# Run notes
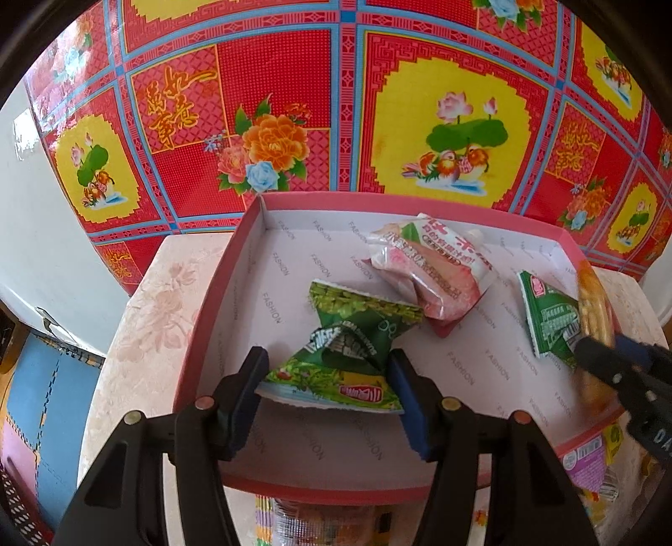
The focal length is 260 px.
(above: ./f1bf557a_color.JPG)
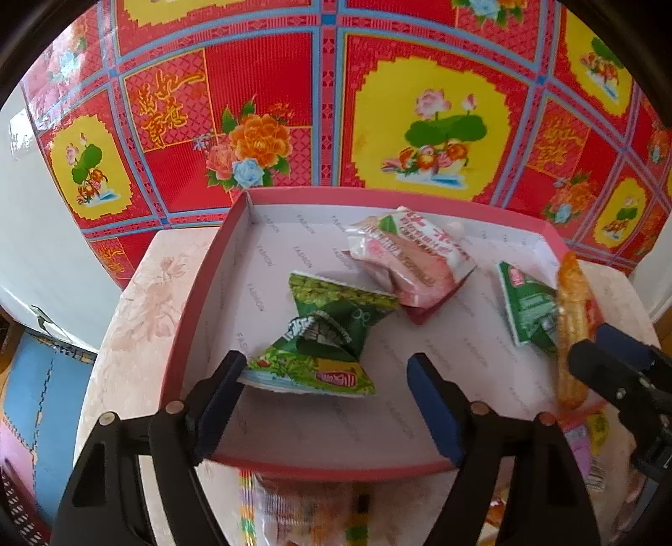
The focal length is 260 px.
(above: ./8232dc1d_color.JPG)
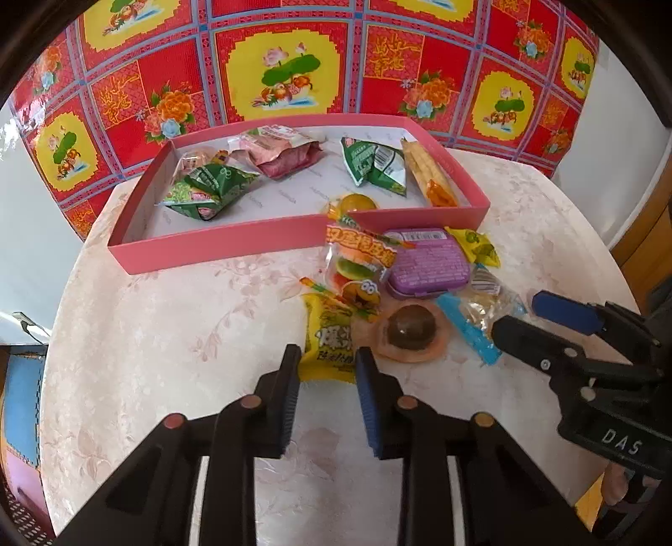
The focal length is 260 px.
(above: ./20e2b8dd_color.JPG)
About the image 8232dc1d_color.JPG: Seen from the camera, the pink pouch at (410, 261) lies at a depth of 0.132 metres.
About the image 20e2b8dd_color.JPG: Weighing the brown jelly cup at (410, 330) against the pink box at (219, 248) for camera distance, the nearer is the brown jelly cup.
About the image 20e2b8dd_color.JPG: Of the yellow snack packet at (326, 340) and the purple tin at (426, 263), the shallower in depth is the yellow snack packet.
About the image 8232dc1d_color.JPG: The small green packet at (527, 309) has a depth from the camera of 0.120 metres.
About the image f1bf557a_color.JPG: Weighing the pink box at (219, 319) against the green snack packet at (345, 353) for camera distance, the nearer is the green snack packet.
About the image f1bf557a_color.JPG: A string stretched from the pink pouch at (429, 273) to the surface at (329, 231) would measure 0.087 metres.
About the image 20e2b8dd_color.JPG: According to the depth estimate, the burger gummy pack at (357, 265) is 0.131 metres from the camera.
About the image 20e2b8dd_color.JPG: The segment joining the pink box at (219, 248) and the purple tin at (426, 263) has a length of 0.127 metres.
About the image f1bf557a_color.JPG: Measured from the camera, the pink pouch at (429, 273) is 0.122 metres away.
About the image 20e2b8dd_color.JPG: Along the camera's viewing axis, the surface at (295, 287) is 0.150 metres out.
